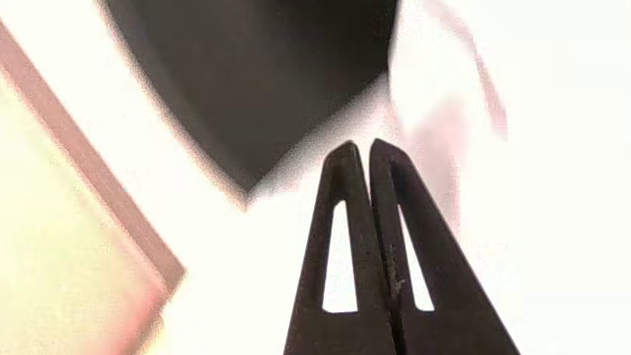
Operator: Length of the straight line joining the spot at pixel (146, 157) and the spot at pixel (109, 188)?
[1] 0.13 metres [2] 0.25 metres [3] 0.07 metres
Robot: 3
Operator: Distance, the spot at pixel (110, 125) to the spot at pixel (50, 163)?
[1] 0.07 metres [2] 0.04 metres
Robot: 1
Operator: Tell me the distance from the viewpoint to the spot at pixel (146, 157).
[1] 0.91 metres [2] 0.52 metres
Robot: 2
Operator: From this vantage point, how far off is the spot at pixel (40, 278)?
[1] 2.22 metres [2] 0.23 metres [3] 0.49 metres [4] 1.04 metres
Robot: 3
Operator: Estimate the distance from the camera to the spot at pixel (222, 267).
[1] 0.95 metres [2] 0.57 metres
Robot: 2
